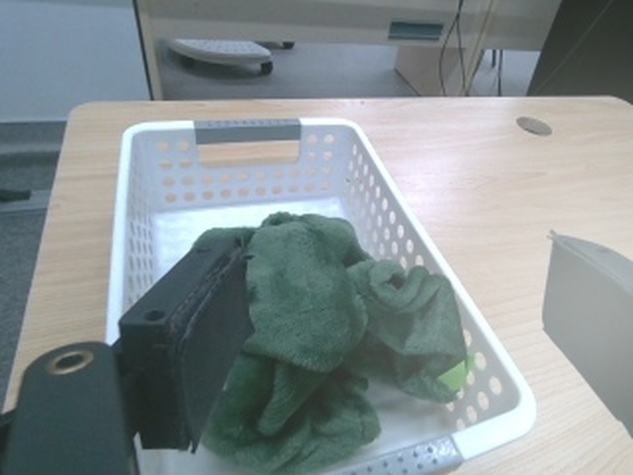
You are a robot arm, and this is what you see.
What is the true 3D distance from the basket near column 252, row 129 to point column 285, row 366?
7.8 in
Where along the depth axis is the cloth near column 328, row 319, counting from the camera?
7.3 in
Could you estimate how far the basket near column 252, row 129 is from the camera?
12.9 in
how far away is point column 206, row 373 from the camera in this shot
3.1 in
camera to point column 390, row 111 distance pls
21.0 in
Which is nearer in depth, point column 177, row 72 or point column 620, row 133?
point column 620, row 133
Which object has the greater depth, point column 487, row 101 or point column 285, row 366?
point column 487, row 101
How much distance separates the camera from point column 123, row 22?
49.5 in
